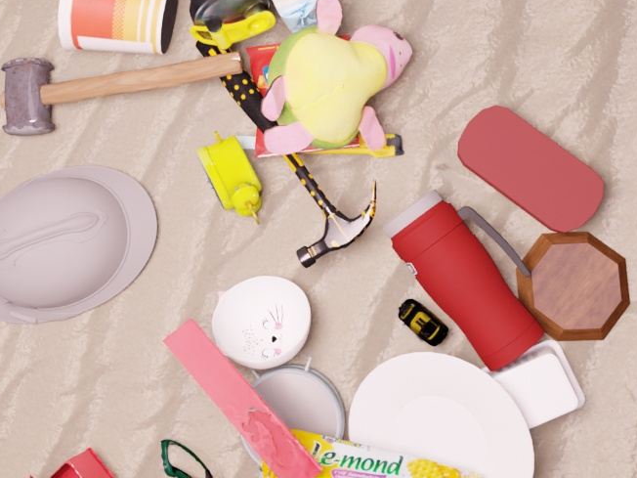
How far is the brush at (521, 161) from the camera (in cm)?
104.7
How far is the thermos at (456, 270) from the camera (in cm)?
101.6
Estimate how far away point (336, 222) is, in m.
1.043
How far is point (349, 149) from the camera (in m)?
1.095
